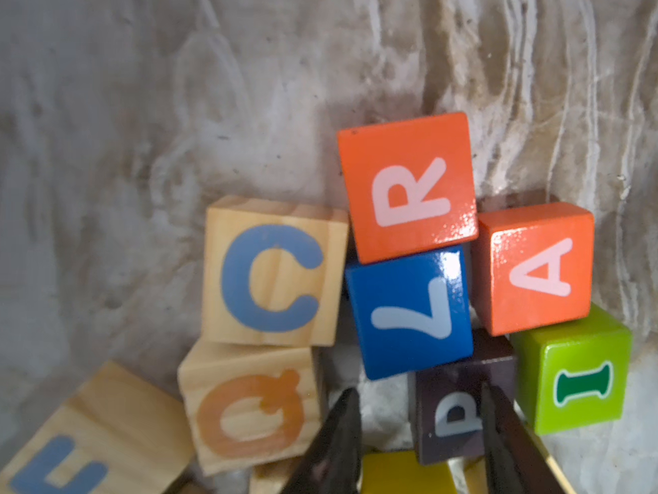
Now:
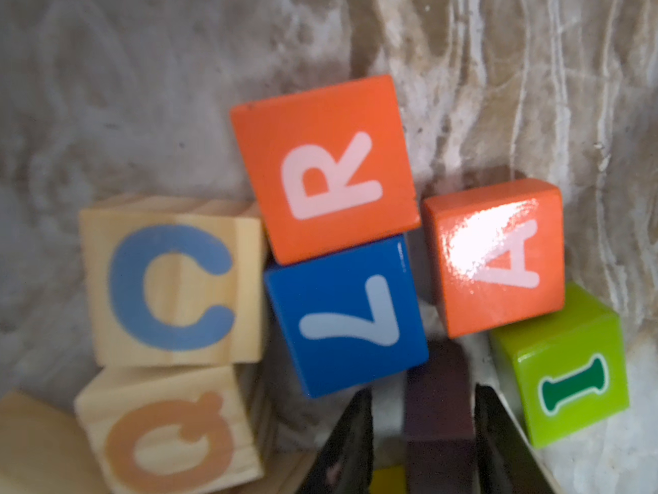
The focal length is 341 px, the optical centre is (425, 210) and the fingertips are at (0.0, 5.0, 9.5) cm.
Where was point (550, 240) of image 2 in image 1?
[581, 257]
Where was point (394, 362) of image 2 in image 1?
[442, 354]
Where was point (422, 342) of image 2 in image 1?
[469, 337]
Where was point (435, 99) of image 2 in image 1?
[489, 130]
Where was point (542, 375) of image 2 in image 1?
[560, 368]
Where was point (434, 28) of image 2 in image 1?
[493, 72]
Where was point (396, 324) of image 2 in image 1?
[450, 320]
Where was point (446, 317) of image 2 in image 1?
[489, 317]
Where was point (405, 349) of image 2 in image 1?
[454, 343]
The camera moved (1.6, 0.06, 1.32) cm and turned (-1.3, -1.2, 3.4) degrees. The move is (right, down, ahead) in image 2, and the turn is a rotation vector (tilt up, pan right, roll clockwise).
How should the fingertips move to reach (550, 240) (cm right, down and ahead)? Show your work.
In image 1: (581, 257)
Lens distortion: small
With the camera's turn undone = (581, 257) rotated by (1.3, 1.2, -3.4) degrees = (592, 240)
Disparity in x = 592 - 550 = 42 px
Pixels from centre = 592 - 425 = 167 px
Depth = (focal length * move right - pixels from centre * move ahead) / disparity = (341 * 1.6 - 167 * 1.32) / 42 = (545.6 - 220.44) / 42 = 325.16 / 42 = 7.7 cm
Right of the camera = (x - centre x) * depth / focal length = (550 - 425) * 7.7 / 341 = 2.8 cm
Down from the camera = (y - centre y) * depth / focal length = (240 - 210) * 7.7 / 341 = 0.7 cm
Offset = (right, down, depth) - fingertips = (2.8, 0.7, 7.7) - (0.0, 5.0, 9.5) = (2.8, -4.3, -1.8) cm
If I closed now, would that point be between the fingertips? no
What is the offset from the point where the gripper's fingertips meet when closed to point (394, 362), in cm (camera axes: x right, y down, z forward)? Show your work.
In image 1: (442, 354)
Lens distortion: small
With the camera's turn undone = (442, 354) rotated by (1.3, 1.2, -3.4) degrees = (457, 344)
Disparity in x = 457 - 394 = 63 px
Pixels from centre = 457 - 425 = 32 px
Depth = (focal length * move right - pixels from centre * move ahead) / disparity = (341 * 1.6 - 32 * 1.32) / 63 = (545.6 - 42.24) / 63 = 503.36 / 63 = 8.0 cm
Right of the camera ≈ -0.7 cm
Down from the camera ≈ 3.3 cm
Offset = (right, down, depth) - fingertips = (-0.7, 3.3, 8.0) - (0.0, 5.0, 9.5) = (-0.7, -1.7, -1.5) cm
If I closed now, would that point be between the fingertips? no
